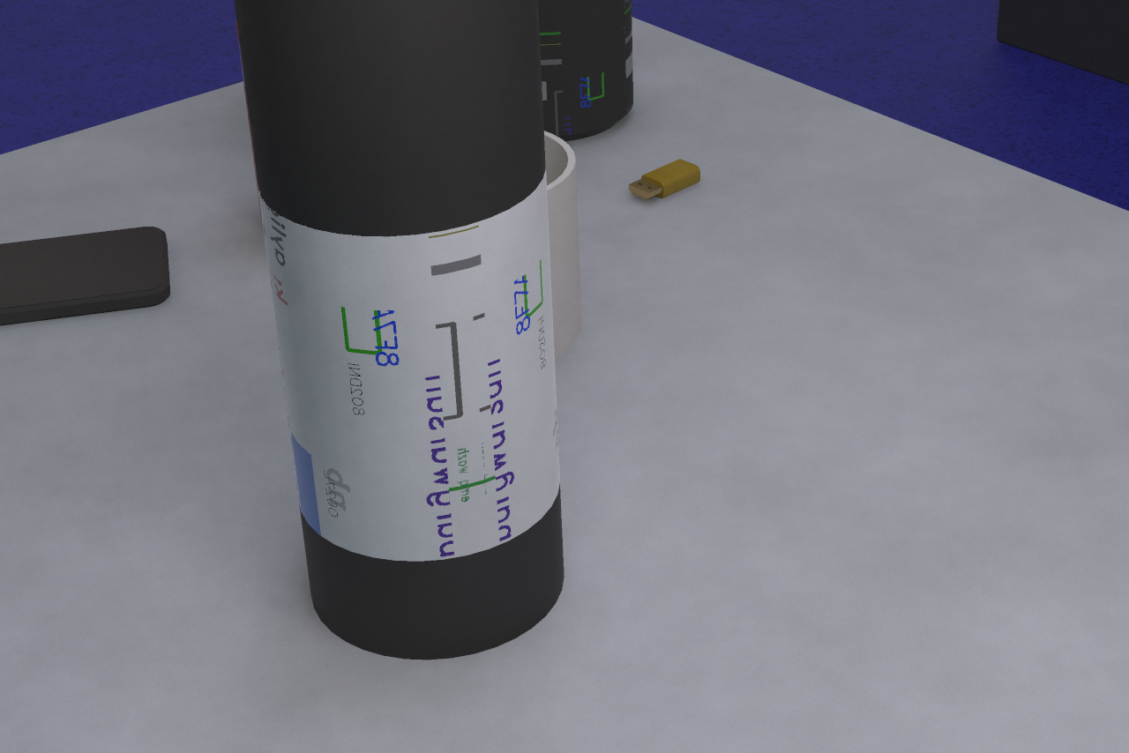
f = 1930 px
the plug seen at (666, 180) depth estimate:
92.3 centimetres
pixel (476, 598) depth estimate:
62.4 centimetres
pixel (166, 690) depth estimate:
62.4 centimetres
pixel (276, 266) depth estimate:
58.3 centimetres
